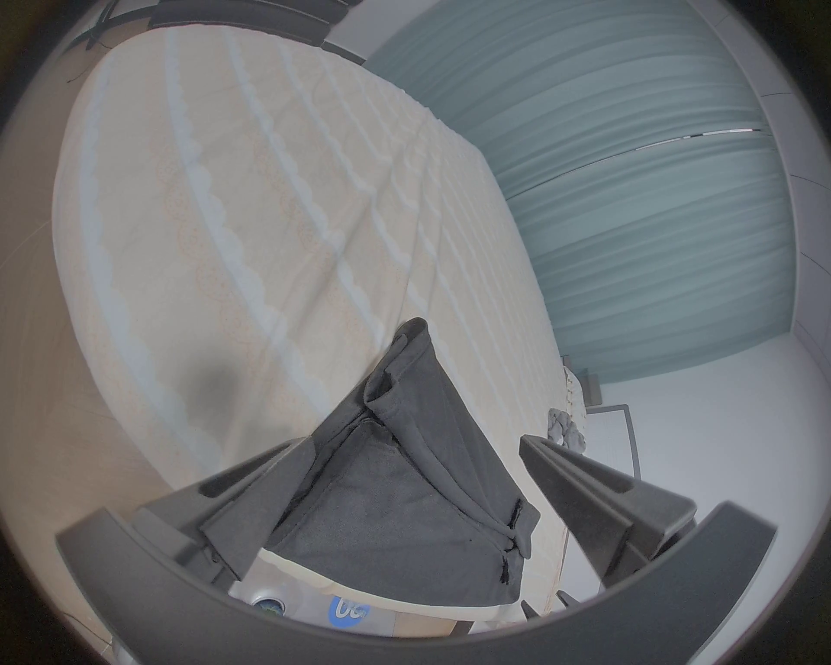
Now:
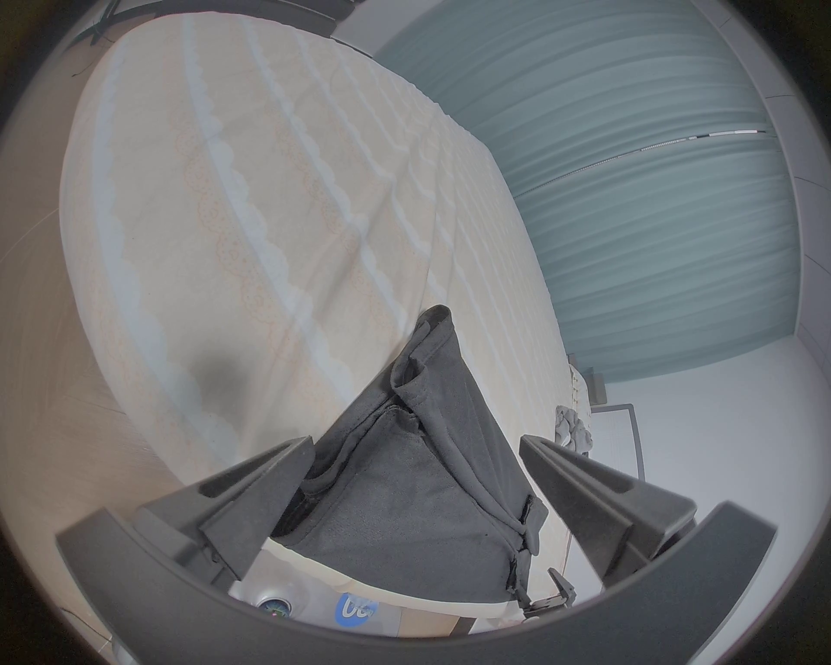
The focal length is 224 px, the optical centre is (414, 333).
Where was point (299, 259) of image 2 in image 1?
[275, 281]
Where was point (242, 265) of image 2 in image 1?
[220, 289]
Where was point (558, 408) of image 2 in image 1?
[551, 411]
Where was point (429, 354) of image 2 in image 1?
[405, 367]
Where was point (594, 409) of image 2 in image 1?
[589, 410]
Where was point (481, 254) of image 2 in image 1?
[467, 262]
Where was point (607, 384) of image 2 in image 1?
[603, 385]
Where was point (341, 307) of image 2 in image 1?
[316, 324]
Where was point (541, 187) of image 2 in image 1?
[534, 190]
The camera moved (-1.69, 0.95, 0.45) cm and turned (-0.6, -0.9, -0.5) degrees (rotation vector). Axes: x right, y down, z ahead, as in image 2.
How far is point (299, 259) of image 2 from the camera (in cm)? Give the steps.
In image 1: (275, 281)
Lens distortion: too large to triangulate
Depth ≈ 12.7 cm
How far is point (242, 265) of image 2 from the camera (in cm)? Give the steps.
In image 1: (220, 289)
Lens distortion: too large to triangulate
Depth ≈ 10.0 cm
